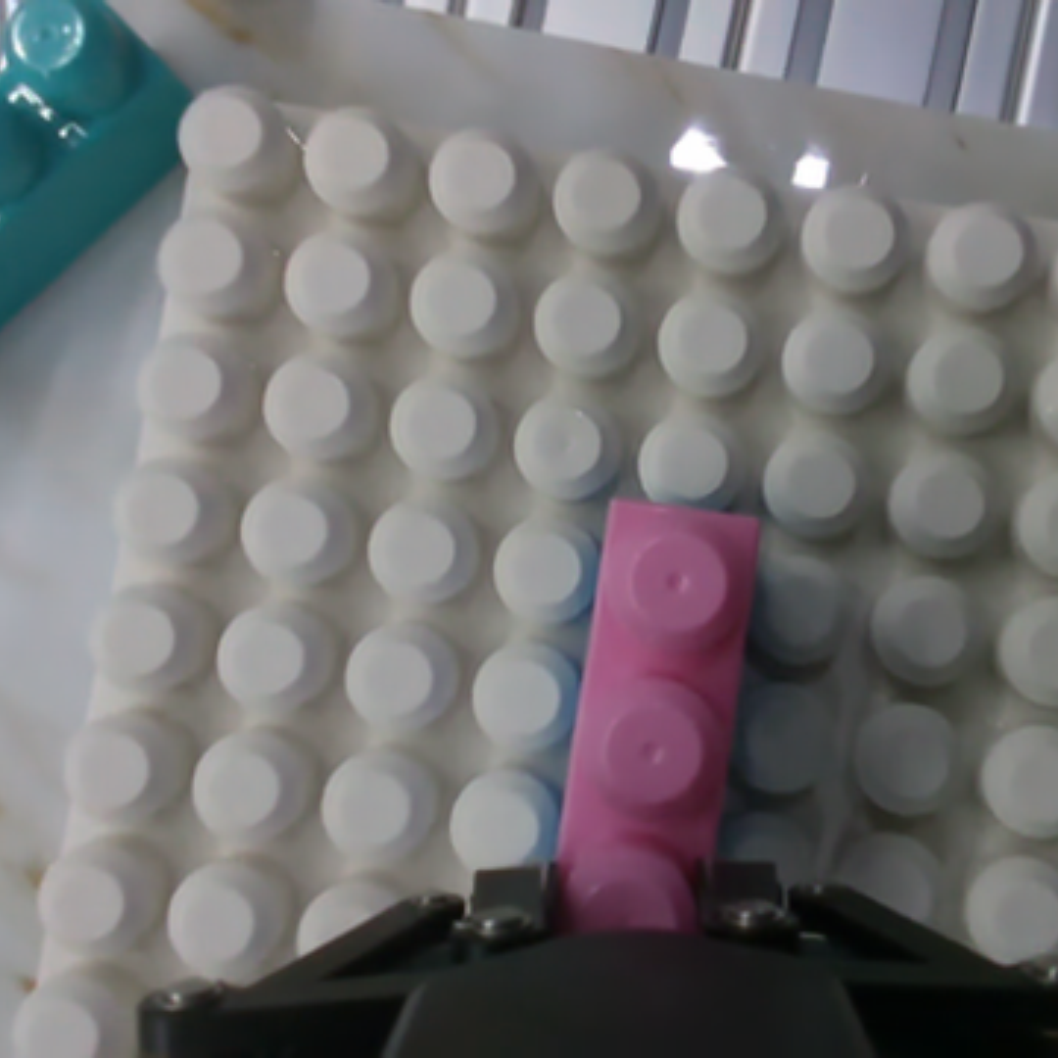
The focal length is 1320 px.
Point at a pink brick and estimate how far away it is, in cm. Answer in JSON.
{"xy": [650, 753], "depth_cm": 25.6}
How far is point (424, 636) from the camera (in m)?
0.327
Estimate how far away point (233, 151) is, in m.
0.331
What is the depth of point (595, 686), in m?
0.267
